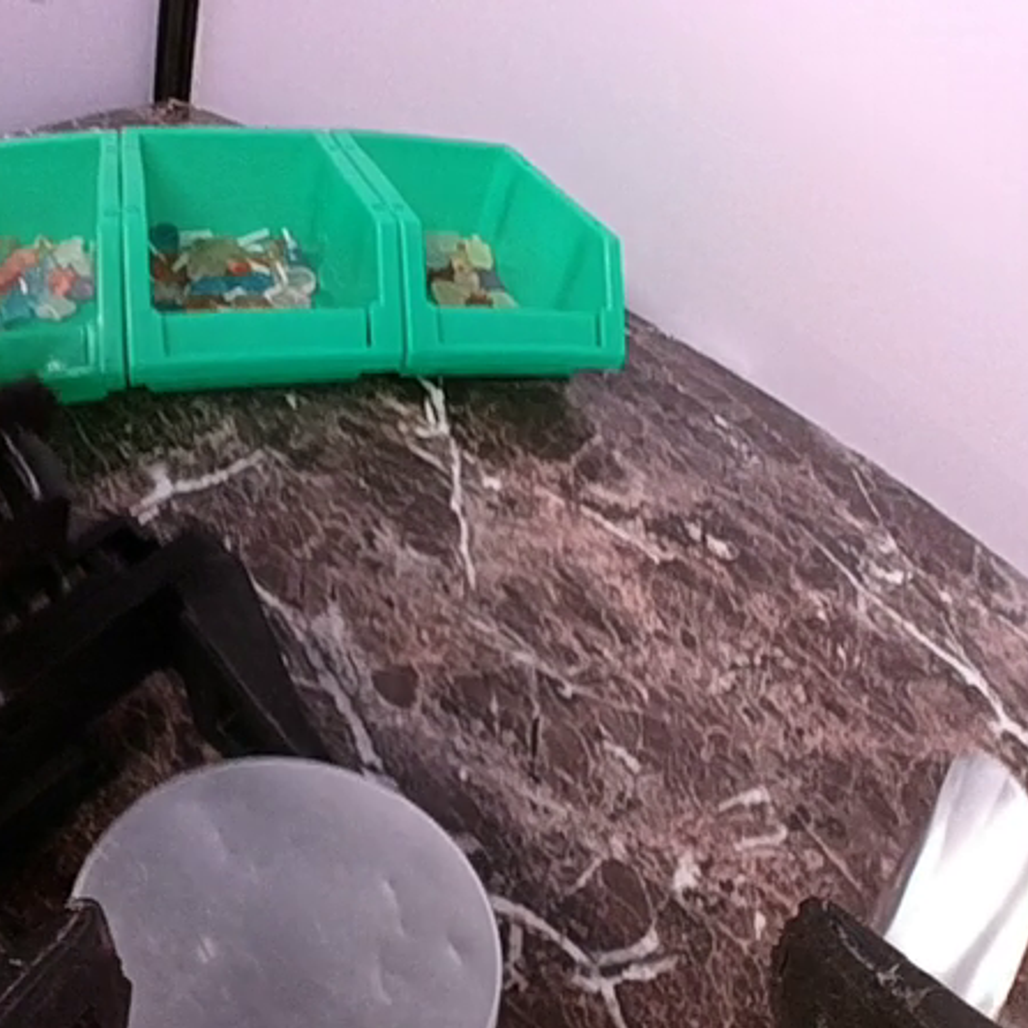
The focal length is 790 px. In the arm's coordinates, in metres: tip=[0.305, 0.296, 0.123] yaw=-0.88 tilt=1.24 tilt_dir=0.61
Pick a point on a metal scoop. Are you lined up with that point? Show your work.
Metal scoop: pixel (962, 904)
Spot straight below the gripper: (392, 1021)
Error right in the image ≈ 0.164 m
Error up in the image ≈ 0.026 m
Image right, in the arm's axes = (cos(yaw), sin(yaw)) = (cos(-0.88), sin(-0.88)) = (0.637, -0.771)
Image up, in the arm's axes = (-sin(yaw), cos(yaw)) = (0.771, 0.637)
Move = error right × image right + error up × image up = 0.164 × (0.637, -0.771) + 0.026 × (0.771, 0.637) = (0.125, -0.110) m
Goal = tip + move = (0.305, 0.296) + (0.125, -0.110) = (0.430, 0.186) m
Distance to move = √(0.125² + (-0.110)²) = 0.167 m
Lined up (within 0.02 m)? 0.167 ≥ 0.02, so no
